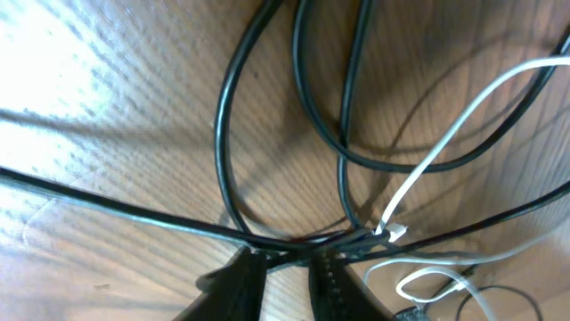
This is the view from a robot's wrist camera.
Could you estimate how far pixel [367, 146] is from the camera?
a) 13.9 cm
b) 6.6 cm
a
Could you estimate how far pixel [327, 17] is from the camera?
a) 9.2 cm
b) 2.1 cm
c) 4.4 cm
a
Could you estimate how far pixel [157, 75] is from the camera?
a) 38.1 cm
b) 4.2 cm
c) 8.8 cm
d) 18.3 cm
c
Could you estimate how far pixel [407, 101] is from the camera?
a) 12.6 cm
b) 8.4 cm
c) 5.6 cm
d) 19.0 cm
a
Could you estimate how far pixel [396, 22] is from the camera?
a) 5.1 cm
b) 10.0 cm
b
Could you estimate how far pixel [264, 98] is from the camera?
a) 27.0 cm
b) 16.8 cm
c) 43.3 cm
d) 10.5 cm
d
